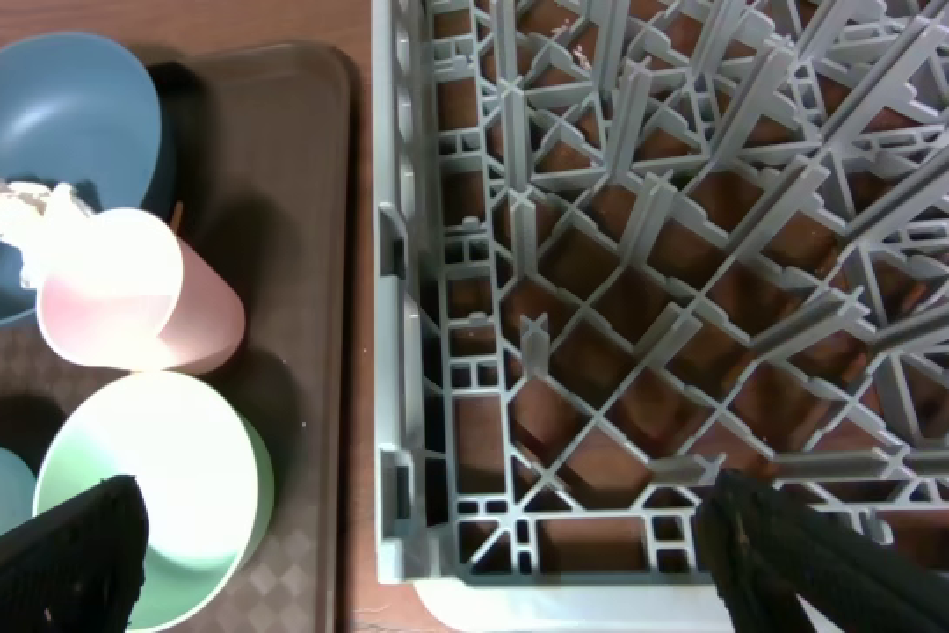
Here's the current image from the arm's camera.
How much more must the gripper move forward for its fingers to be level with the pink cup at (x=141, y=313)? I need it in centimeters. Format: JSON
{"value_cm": 19.6}
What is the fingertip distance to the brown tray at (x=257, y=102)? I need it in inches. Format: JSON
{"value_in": 13.9}
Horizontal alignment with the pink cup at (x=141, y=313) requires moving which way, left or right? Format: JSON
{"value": "left"}
